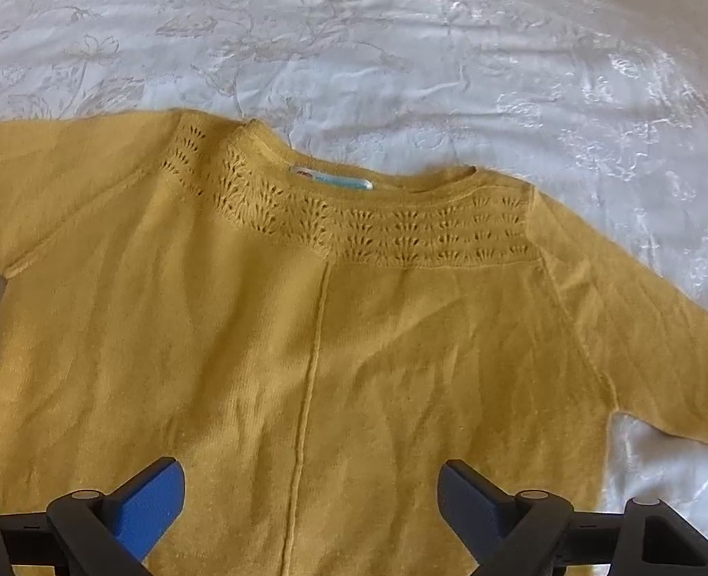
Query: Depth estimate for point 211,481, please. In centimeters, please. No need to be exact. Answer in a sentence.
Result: Along the camera's viewing axis, point 211,481 is 23 centimeters out.
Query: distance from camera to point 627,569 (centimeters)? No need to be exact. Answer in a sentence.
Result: Along the camera's viewing axis, point 627,569 is 6 centimeters out.
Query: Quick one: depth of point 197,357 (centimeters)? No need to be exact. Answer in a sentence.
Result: The z-distance from the camera to point 197,357 is 27 centimeters.
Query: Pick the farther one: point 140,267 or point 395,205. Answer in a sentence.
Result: Of the two, point 140,267 and point 395,205, the farther is point 395,205.
